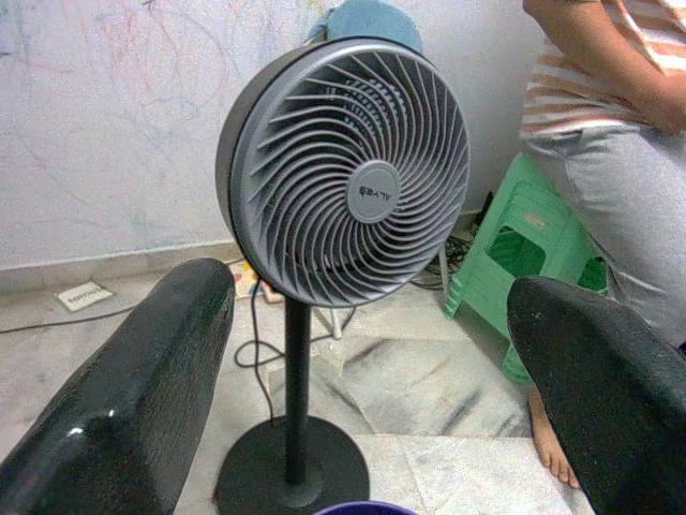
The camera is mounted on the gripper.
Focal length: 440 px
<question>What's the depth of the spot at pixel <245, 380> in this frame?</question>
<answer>1022 millimeters</answer>
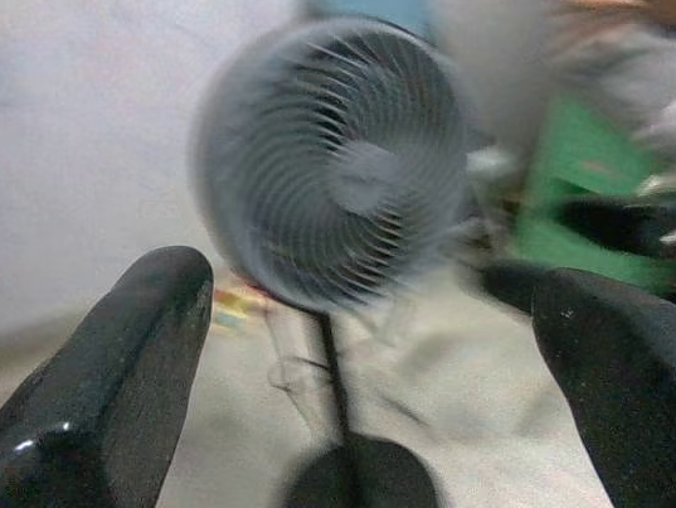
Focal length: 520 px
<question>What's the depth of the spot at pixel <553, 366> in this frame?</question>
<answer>96 millimeters</answer>
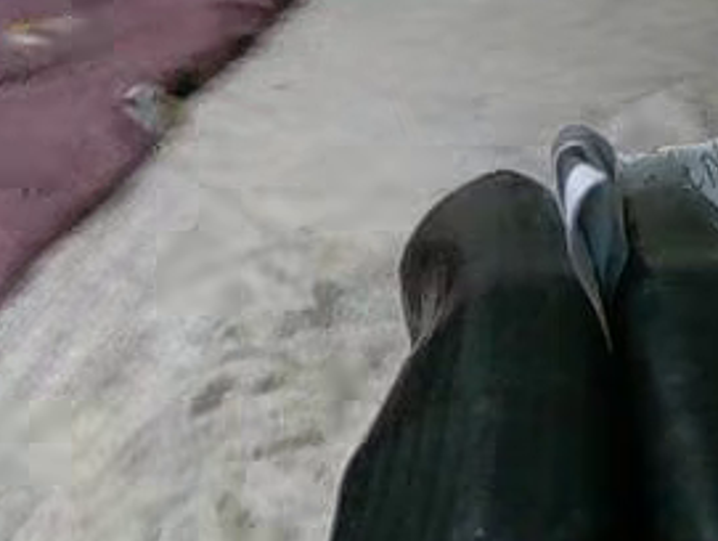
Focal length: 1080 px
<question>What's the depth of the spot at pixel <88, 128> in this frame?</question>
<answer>881 millimeters</answer>
